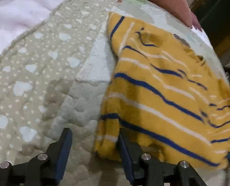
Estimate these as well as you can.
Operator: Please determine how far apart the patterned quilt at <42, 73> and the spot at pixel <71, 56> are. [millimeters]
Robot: roughly 43 millimeters
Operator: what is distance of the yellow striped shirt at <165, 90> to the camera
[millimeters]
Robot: roughly 136 millimeters
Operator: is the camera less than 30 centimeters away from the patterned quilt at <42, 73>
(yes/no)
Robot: yes
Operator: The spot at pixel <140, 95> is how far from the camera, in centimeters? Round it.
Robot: roughly 12 centimeters
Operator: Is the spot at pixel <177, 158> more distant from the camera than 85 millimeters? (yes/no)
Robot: yes
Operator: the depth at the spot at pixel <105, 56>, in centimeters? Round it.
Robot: roughly 18 centimeters
